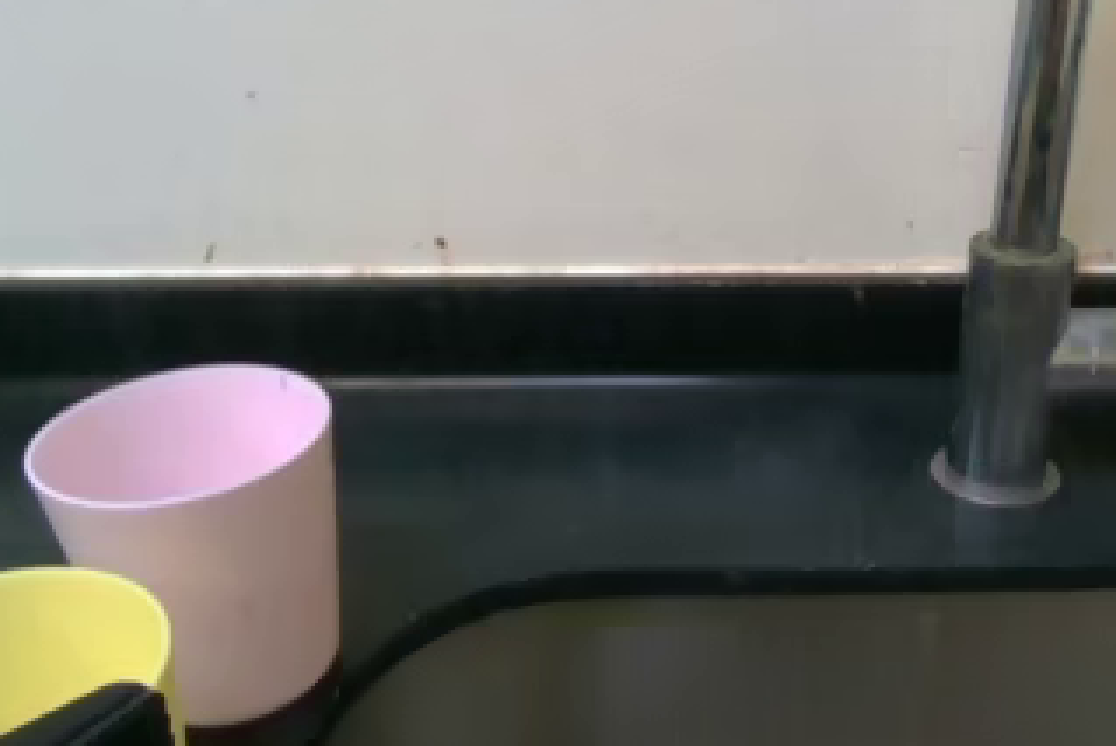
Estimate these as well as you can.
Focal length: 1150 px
Q: Looking at the front of a transparency of this image, is the pink cup on the right or left of the faucet?
A) right
B) left
A: B
Q: Suppose the picture is spun 180°: on which side of the pink cup does the faucet land, left or right?
A) left
B) right
A: A
Q: Treating the picture as a map oriented with north at the top, which is further south: the faucet or the pink cup?
A) the faucet
B) the pink cup
A: B
